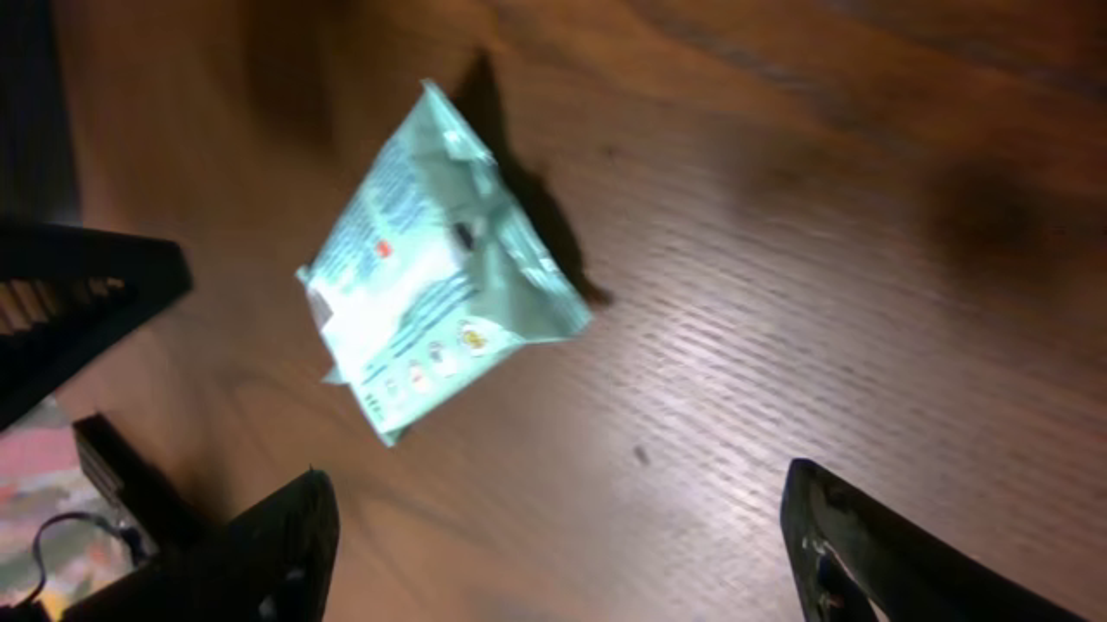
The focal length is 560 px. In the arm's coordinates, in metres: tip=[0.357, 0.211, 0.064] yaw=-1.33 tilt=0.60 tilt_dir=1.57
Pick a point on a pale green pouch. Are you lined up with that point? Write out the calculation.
Pale green pouch: at (440, 291)
Where the gripper would land if lowered vertically: (699, 371)
Gap right in the image ≈ -0.072 m
Gap up in the image ≈ 0.018 m
Image right, in the arm's axes = (cos(yaw), sin(yaw)) = (cos(-1.33), sin(-1.33)) = (0.238, -0.971)
Image up, in the arm's axes = (-sin(yaw), cos(yaw)) = (0.971, 0.238)
Move = gap right × image right + gap up × image up = -0.072 × (0.238, -0.971) + 0.018 × (0.971, 0.238) = (0.000, 0.074) m
Target = tip + move = (0.357, 0.211) + (0.000, 0.074) = (0.357, 0.285) m
Distance to move = √(0.000² + 0.074²) = 0.074 m
Lined up (within 0.02 m)? 0.074 ≥ 0.02, so no
